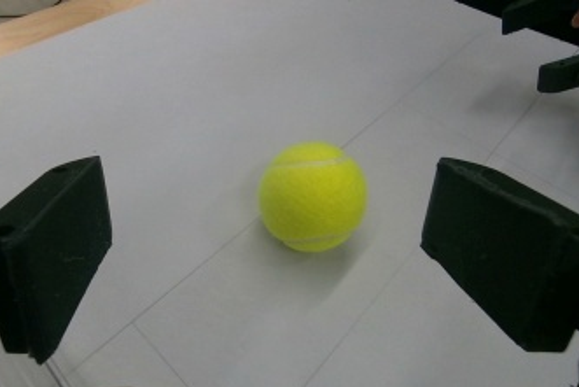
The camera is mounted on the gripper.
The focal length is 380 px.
Give the depth of the tennis ball relative to the camera. 209 mm.
Jaw opening for the tennis ball? 62 mm.
